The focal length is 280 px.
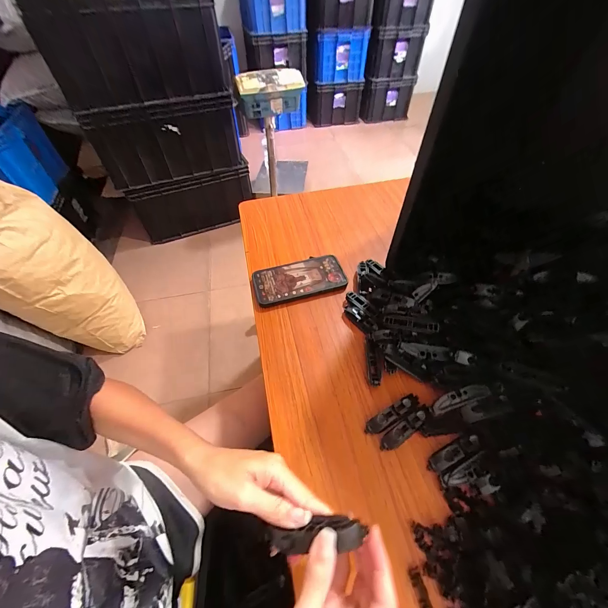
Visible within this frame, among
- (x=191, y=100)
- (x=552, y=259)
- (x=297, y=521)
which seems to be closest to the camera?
(x=297, y=521)

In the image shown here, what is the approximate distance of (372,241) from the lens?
560mm

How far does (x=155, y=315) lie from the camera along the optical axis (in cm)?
129.4

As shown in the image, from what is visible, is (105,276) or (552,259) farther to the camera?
(105,276)

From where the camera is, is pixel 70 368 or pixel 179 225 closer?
pixel 70 368

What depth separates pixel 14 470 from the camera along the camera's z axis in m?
0.231

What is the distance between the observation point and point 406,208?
1.318 feet

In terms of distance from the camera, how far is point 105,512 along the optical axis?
0.374m

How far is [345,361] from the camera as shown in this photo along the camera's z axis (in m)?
0.407

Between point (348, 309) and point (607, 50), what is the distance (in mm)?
401

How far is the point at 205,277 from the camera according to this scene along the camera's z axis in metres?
1.435

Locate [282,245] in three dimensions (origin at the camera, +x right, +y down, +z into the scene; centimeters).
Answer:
(-4.7, -12.5, 59.5)

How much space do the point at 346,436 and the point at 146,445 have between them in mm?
224

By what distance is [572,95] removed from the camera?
0.322 m

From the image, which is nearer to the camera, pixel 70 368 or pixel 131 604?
pixel 70 368

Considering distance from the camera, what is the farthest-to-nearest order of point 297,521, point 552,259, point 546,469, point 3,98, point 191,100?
1. point 3,98
2. point 191,100
3. point 552,259
4. point 546,469
5. point 297,521

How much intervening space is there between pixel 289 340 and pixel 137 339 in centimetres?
99.4

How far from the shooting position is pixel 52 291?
873mm

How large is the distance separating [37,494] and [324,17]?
2.506 m

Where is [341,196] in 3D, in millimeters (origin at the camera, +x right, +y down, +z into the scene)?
(89, -256, 661)

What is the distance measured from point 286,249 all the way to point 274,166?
115.0cm

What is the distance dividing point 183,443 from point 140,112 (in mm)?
1345

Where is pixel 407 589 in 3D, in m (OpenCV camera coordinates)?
(0.098, 0.269, 0.262)
